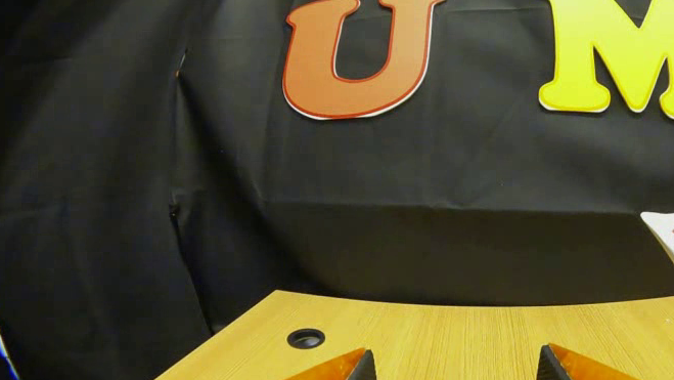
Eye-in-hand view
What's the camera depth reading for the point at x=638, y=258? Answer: 311 mm
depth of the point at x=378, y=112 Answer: 470 mm
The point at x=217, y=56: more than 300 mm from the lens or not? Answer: yes
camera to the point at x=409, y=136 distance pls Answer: 452 mm
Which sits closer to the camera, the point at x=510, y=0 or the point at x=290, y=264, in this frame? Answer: the point at x=510, y=0
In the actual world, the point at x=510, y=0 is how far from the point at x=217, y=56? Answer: 519 mm
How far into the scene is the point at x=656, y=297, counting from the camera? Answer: 296 mm
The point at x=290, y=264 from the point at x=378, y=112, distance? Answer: 319 mm
